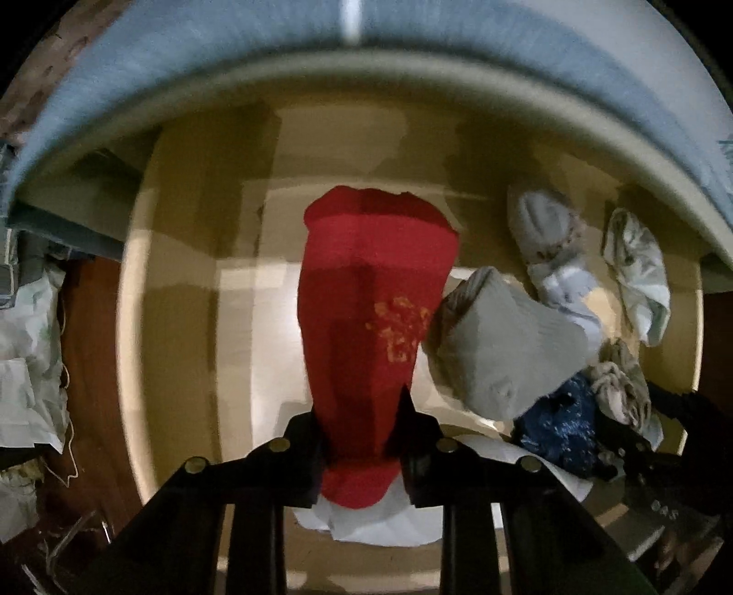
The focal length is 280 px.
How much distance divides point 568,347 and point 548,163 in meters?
0.150

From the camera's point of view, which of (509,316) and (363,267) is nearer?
(363,267)

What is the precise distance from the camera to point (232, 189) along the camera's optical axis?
15.6 centimetres

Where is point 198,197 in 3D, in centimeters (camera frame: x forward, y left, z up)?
(12.8, 9.1, 6.6)

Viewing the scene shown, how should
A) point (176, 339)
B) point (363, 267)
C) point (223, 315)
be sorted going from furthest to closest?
point (223, 315) → point (176, 339) → point (363, 267)

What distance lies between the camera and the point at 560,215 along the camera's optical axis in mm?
119

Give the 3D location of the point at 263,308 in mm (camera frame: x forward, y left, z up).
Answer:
(158, 58, 4)

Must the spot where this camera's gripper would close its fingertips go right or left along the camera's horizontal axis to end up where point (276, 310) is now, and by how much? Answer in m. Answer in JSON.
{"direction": "left", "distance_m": 0.049}

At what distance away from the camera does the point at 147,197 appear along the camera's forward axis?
90 mm

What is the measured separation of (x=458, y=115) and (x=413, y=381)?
0.191 meters

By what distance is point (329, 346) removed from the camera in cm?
9.6

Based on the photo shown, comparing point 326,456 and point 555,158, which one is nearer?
point 326,456

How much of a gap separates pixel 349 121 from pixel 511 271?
0.493 ft

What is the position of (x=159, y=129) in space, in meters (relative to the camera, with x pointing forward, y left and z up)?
(0.088, 0.099, 0.091)

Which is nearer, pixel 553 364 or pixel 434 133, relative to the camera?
pixel 553 364

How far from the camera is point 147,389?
0.316 ft

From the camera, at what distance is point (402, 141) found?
163 millimetres

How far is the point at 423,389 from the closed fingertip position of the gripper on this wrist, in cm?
4.8

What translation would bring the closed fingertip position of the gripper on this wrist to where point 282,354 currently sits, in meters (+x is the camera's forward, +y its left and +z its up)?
(0.027, 0.045, 0.012)

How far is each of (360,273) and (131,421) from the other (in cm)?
11.8

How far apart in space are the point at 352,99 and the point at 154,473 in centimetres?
25.2

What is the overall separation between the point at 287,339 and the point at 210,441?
0.088 meters

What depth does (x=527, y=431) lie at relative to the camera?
0.141 m

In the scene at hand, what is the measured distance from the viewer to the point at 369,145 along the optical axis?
6.40 inches

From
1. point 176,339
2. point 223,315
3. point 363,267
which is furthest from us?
point 223,315

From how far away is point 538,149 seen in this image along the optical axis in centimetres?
16.5

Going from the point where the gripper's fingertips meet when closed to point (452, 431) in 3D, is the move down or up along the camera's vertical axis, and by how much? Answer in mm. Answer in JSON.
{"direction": "down", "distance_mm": 38}
